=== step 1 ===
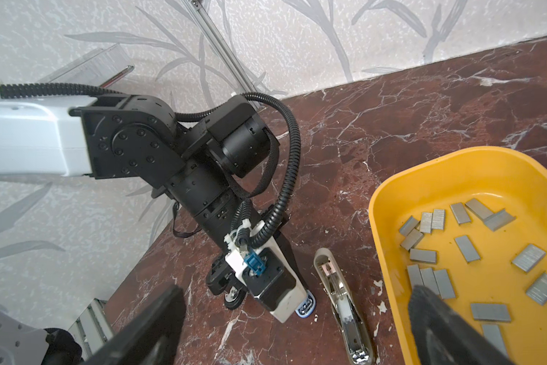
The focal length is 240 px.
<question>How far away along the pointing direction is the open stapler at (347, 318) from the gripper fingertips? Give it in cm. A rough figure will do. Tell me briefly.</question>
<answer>It's 10 cm.</answer>
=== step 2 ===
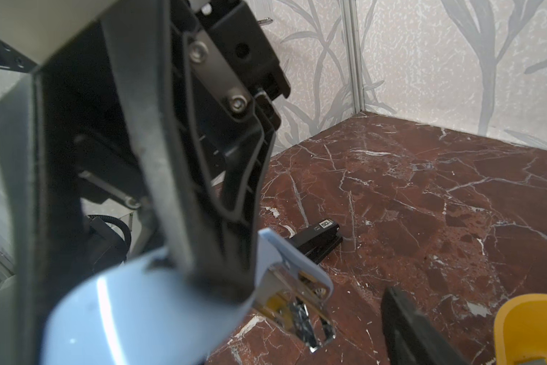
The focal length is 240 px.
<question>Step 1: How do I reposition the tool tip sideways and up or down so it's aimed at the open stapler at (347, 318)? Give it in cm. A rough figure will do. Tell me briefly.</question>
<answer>Slide 6 cm right and 18 cm down.</answer>
